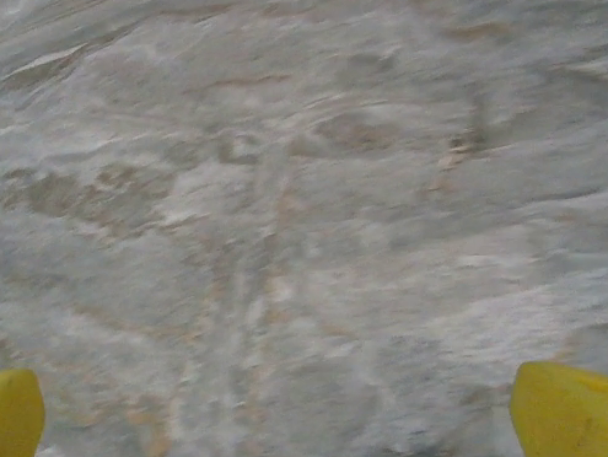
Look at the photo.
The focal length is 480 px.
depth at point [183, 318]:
0.243 m.
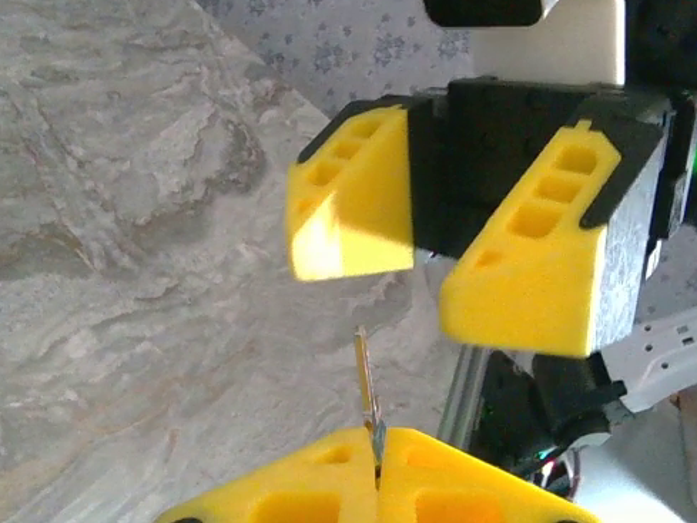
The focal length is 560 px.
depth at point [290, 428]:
0.442 m.
